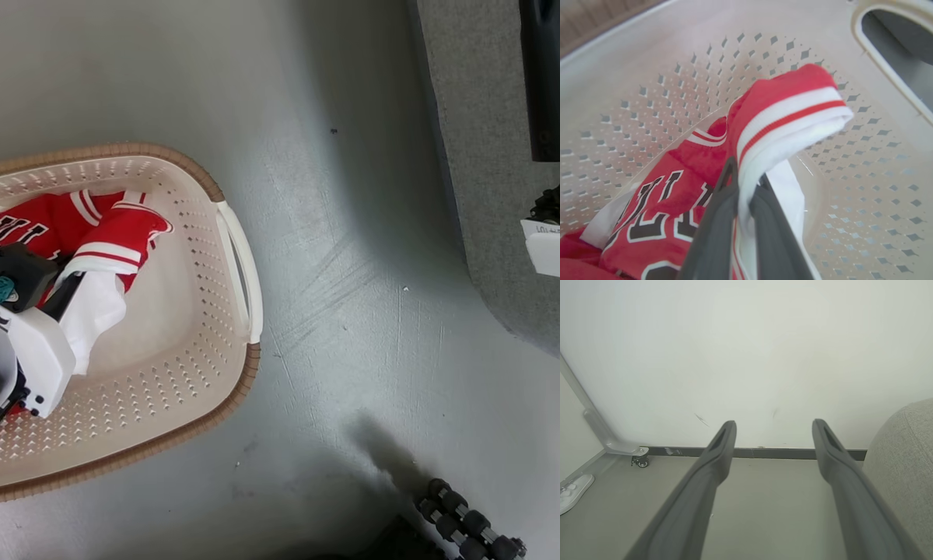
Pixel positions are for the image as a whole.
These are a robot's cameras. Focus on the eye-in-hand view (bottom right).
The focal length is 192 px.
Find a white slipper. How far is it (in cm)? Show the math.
Location: (567, 495)
Opposite edges: (563, 487), (575, 504)
Size in the image = √((575 − 563)² + (504 − 487)²) = 21 px
Real size ≈ 7.1 cm
Distance = focal length × real size / size in the image = 192 × 7.1 / 21 = 64.9 cm
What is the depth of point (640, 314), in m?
0.476
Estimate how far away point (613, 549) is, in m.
0.477
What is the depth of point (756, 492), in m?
0.567
